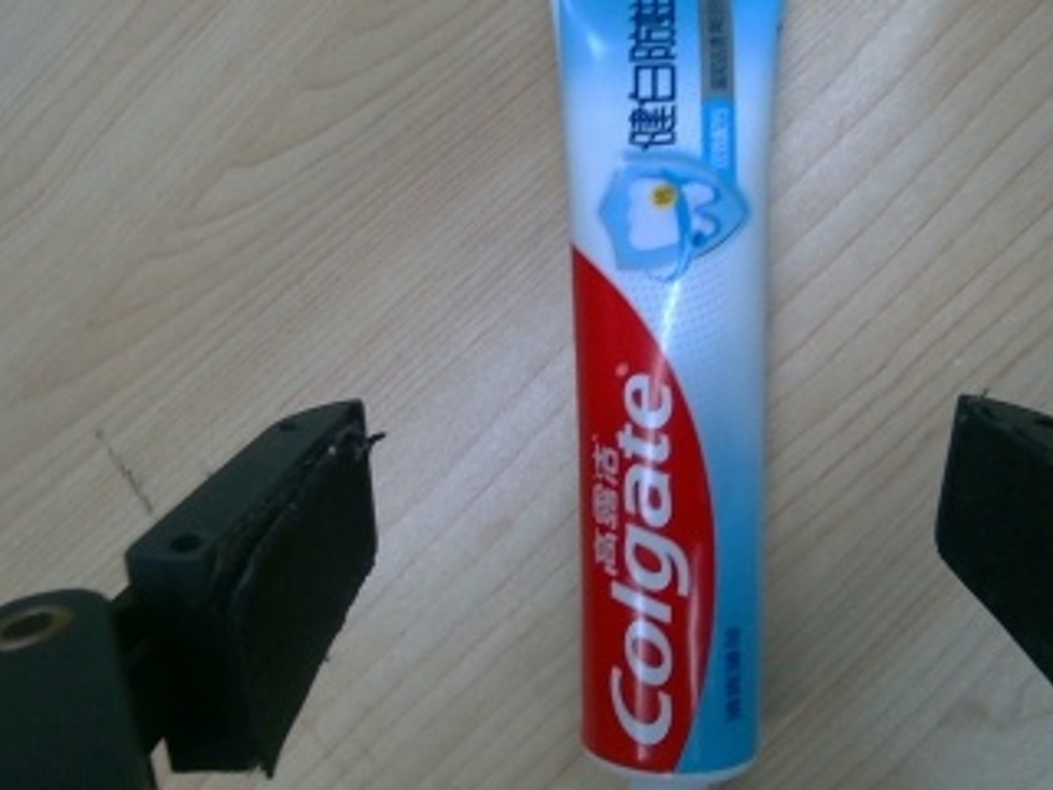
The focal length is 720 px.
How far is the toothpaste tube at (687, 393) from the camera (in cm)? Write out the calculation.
Actual size ~ 3.8 cm
Edge pixels: (580, 393), (761, 393)
Apparent size = 761 - 580 = 181 px
Depth = focal length * actual size / apparent size = 720 * 3.8 / 181 = 15.1 cm
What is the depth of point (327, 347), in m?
0.191
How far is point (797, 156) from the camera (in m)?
0.171
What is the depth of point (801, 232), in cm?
17.0
